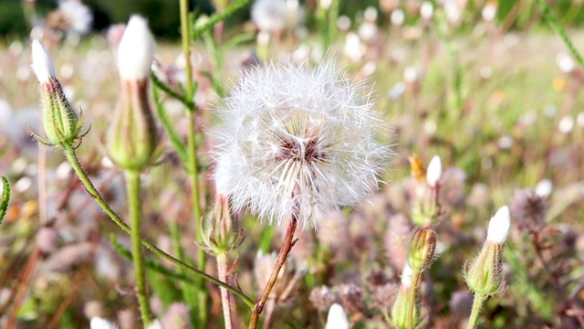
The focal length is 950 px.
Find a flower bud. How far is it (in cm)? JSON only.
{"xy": [133, 101], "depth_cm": 17.4}
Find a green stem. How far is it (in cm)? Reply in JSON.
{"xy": [127, 229], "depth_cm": 19.2}
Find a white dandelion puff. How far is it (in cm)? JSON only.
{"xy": [297, 143], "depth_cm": 20.5}
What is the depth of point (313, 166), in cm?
20.4
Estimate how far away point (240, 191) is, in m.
0.205
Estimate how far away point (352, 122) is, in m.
0.208
